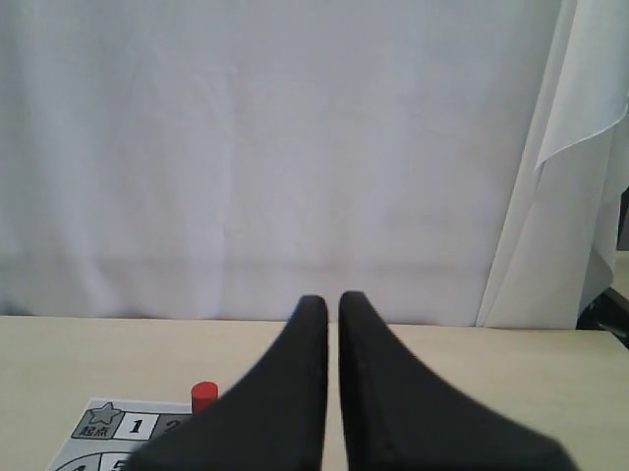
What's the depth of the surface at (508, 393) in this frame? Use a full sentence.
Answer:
The depth of the surface at (508, 393) is 731 mm.
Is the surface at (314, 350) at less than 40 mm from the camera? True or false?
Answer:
false
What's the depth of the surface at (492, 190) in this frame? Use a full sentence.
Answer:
The surface at (492, 190) appears at a camera distance of 810 mm.
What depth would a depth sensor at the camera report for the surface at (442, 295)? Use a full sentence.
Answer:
The camera sees the surface at (442, 295) at a depth of 883 mm.
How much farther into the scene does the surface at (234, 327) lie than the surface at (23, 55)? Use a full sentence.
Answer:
The distance from the camera to the surface at (234, 327) exceeds that to the surface at (23, 55) by 137 mm.
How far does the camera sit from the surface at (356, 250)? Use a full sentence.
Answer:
Seen from the camera, the surface at (356, 250) lies at a depth of 852 mm.
